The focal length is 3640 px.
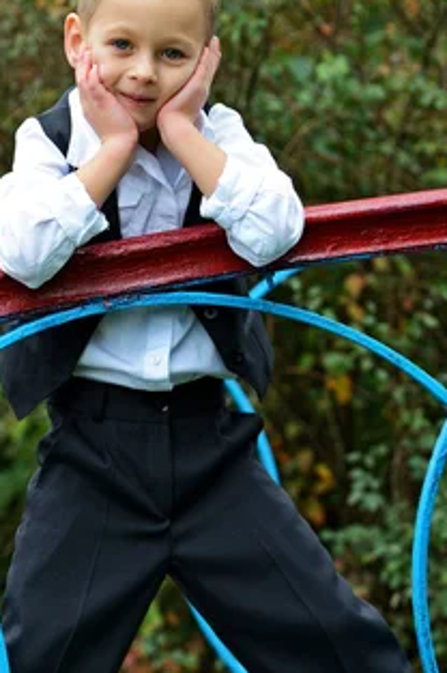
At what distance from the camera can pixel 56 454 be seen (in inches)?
192

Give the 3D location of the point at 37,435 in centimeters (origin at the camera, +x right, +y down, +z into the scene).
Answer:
(-48, 26, 943)

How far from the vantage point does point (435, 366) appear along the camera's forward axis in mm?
8554

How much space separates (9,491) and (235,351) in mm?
4997

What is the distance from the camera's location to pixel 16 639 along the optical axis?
4.73 meters

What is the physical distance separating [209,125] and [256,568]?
0.61m

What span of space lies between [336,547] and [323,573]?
3329mm

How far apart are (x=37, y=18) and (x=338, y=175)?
78cm

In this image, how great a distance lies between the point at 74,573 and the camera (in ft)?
15.7

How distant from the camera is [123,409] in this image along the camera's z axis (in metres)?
4.83

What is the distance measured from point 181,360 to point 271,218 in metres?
0.50

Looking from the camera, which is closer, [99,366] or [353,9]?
[99,366]

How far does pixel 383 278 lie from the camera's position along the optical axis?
8.24 meters

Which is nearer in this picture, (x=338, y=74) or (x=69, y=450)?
(x=69, y=450)

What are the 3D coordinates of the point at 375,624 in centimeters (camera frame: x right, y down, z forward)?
(20, 39, 489)

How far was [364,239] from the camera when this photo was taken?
14.9 ft

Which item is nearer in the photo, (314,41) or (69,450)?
(69,450)

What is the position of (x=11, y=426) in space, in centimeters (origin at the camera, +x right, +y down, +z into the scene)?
(-54, 23, 931)

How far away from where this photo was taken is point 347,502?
8.71 m

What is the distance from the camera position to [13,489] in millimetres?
9807

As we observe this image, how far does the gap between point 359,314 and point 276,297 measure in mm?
638
